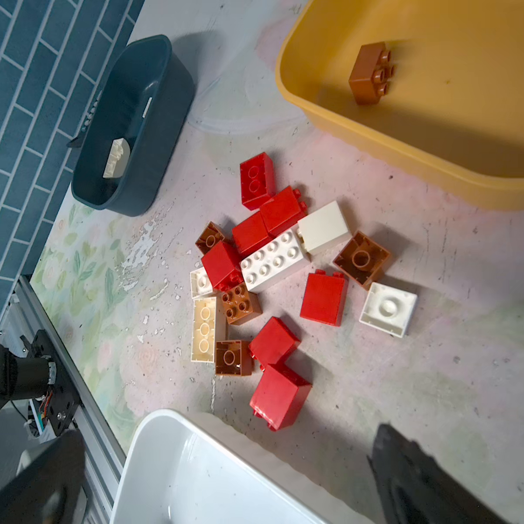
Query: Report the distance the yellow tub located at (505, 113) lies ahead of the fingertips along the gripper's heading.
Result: 18.2 cm.
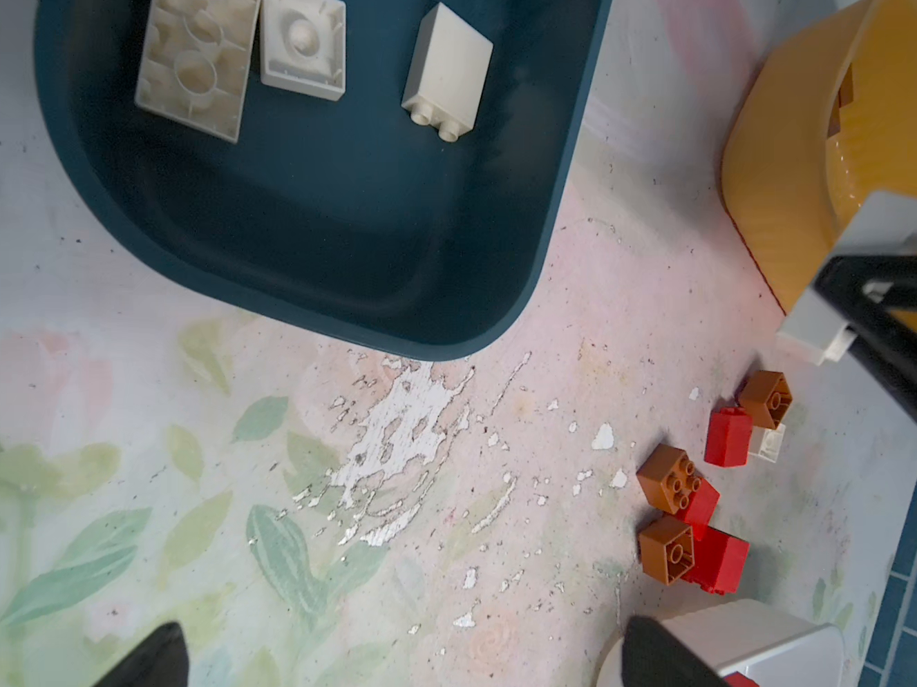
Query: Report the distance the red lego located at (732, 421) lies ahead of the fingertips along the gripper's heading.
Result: 23.3 cm.
